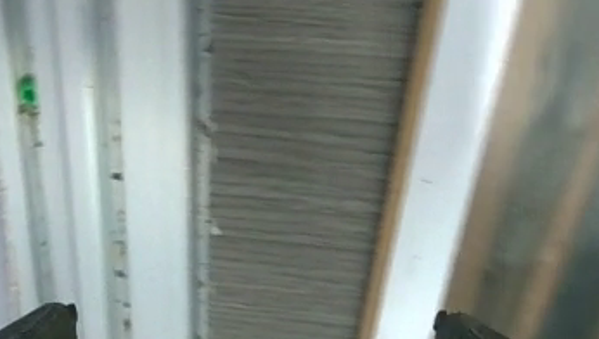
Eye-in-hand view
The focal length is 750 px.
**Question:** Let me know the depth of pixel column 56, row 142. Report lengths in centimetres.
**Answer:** About 23.8 centimetres.

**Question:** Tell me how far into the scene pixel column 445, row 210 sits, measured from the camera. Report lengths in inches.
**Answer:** Roughly 7.9 inches from the viewpoint.

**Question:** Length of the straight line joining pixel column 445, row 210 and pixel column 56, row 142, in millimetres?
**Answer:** I get 124 millimetres.

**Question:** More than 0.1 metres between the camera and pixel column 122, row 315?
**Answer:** Yes

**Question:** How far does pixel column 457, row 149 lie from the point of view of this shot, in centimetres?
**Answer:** Close to 19.3 centimetres.

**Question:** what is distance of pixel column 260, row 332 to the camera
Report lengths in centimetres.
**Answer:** Looks like 22.6 centimetres.

